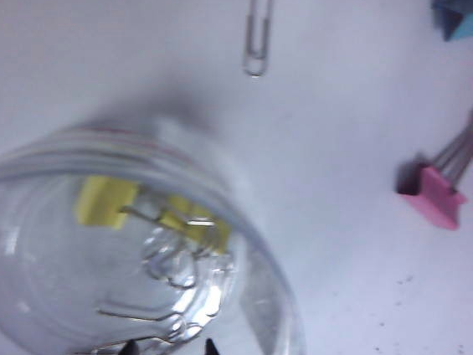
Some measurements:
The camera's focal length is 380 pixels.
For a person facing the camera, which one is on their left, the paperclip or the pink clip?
the pink clip
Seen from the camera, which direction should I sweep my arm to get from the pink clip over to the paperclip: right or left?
left
